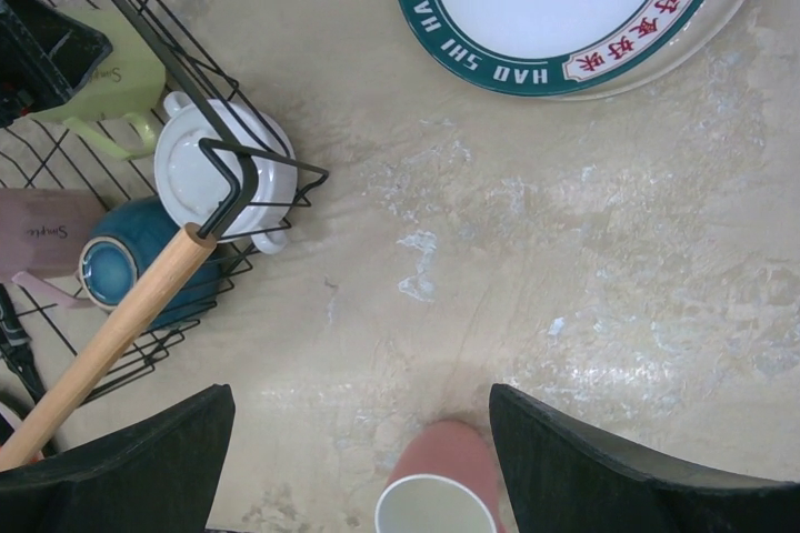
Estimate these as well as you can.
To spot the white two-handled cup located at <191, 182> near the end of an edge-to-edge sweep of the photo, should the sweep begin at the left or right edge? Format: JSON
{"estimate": "right"}
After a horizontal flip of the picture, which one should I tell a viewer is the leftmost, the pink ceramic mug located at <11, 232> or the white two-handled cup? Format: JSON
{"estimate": "the white two-handled cup"}
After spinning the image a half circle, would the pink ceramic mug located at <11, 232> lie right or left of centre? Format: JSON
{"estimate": "right"}
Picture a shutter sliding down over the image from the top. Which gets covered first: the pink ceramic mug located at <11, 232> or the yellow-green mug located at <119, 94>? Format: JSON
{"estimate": "the yellow-green mug"}
